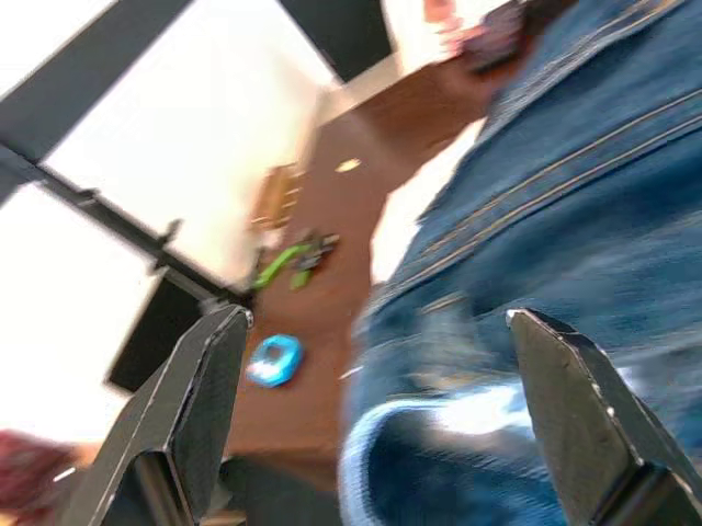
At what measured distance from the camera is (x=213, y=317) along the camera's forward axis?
0.321 feet

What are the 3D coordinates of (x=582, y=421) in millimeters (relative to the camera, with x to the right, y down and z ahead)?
(40, 28, 78)

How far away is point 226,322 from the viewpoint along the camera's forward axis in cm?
9.5

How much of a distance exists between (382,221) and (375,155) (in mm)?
191

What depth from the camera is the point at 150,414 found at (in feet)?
0.23

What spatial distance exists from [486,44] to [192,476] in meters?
0.84

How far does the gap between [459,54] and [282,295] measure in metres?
0.54

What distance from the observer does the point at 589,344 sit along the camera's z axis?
3.45 inches

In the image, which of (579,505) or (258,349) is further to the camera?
(258,349)

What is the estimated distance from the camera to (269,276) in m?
0.79

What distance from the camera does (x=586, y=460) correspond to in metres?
0.08

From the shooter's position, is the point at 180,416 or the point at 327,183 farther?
the point at 327,183

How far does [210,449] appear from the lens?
8.0 centimetres

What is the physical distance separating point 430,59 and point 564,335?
86.4 cm

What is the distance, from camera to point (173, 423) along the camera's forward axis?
6.9 cm

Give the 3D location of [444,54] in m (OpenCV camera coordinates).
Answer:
(0.163, -0.381, 0.822)

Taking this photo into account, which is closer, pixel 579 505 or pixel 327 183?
pixel 579 505

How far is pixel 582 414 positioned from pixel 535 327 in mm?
25

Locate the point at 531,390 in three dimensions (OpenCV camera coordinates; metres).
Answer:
(0.040, 0.030, 0.101)

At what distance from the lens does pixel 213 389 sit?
83mm
